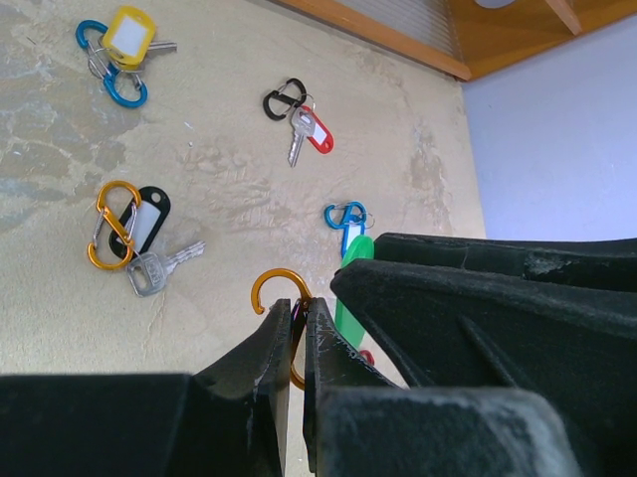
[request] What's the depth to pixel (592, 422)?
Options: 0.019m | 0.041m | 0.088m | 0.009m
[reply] 0.088m
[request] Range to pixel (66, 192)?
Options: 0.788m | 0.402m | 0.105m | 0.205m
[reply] 0.205m
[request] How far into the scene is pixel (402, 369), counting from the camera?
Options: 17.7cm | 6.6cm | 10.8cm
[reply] 10.8cm
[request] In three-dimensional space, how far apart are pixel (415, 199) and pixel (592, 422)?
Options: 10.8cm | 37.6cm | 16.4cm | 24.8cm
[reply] 37.6cm
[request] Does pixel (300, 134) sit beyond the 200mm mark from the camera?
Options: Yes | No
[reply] Yes
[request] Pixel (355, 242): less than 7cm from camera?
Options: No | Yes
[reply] No
